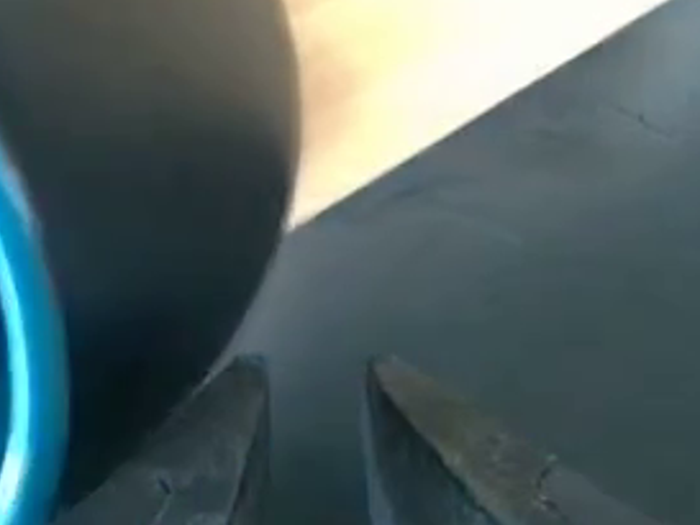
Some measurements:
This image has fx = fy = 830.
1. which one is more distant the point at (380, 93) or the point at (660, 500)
The point at (660, 500).
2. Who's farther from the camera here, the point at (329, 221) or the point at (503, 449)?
The point at (329, 221).
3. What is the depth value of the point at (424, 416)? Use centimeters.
8.7 cm.
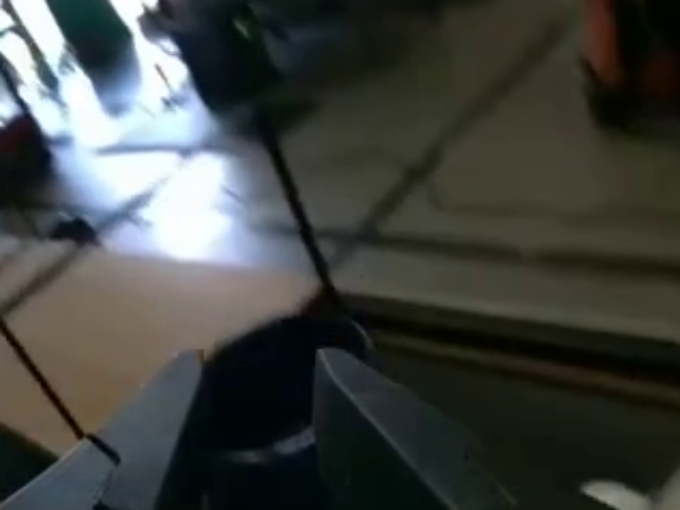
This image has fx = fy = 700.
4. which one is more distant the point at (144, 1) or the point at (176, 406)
The point at (144, 1).
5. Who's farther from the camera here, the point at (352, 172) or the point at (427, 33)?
The point at (427, 33).
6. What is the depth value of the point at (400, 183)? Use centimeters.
216.9 cm.
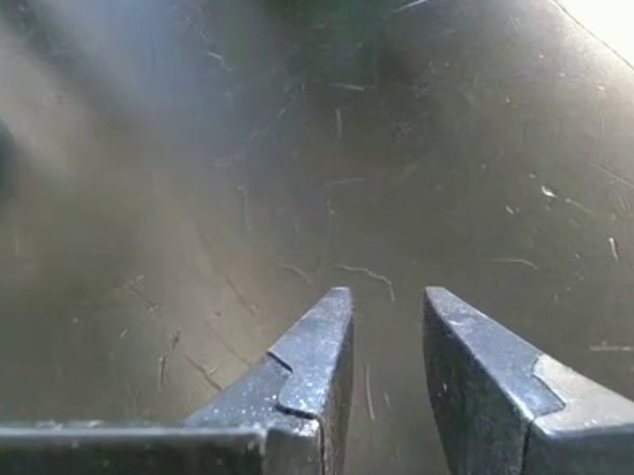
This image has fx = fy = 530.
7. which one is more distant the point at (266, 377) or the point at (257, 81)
The point at (257, 81).
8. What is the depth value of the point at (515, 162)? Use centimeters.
21.6 cm.
